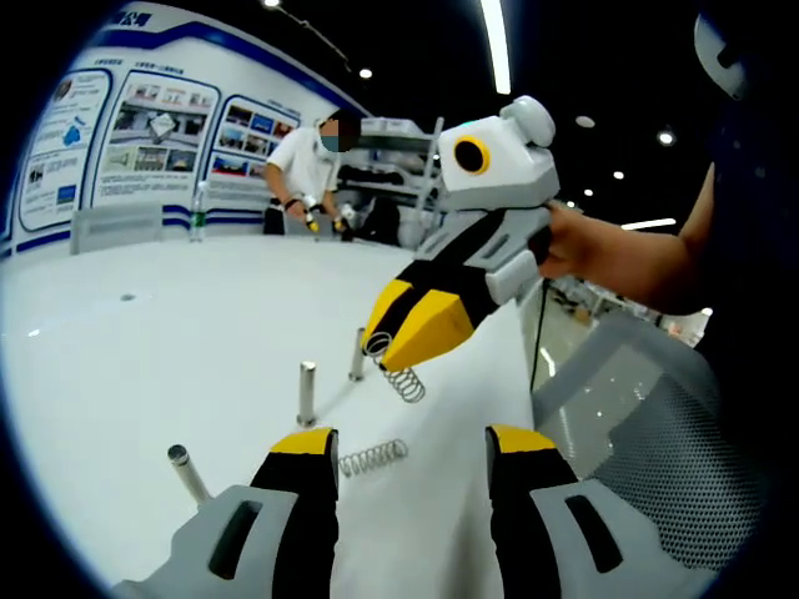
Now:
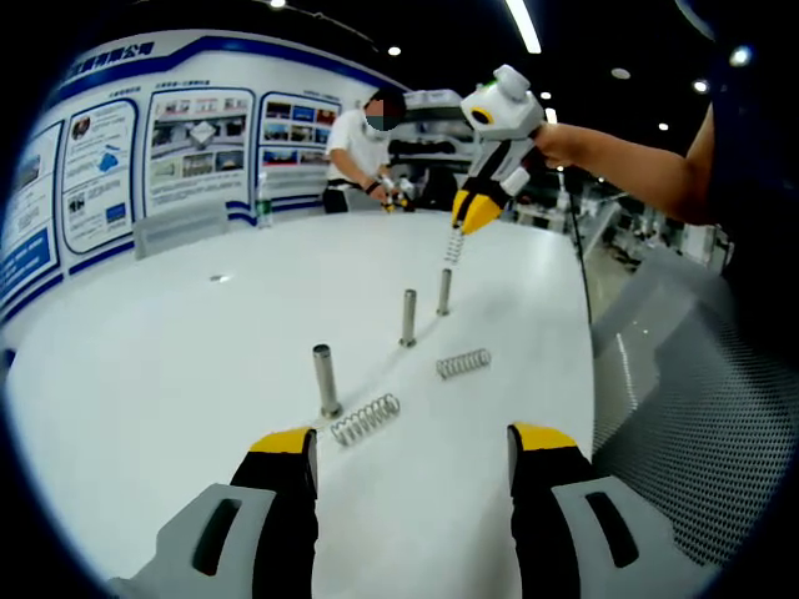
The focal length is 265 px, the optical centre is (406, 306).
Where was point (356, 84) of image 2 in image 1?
[320, 101]
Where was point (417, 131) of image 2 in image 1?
[369, 159]
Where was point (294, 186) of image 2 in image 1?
[237, 199]
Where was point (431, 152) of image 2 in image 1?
[379, 182]
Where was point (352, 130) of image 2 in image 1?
[301, 149]
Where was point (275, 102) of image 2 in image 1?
[238, 107]
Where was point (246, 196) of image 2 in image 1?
[189, 202]
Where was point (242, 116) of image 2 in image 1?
[204, 115]
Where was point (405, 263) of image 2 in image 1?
[325, 305]
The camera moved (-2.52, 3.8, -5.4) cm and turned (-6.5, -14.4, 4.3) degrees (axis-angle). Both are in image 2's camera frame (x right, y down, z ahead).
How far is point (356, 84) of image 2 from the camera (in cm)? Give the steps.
Same point in image 1: (320, 101)
Lens distortion: too large to triangulate
Depth by eye ≈ 213.9 cm
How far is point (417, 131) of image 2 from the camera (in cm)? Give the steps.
Same point in image 1: (369, 159)
Lens distortion: too large to triangulate
Depth by eye ≈ 282.9 cm
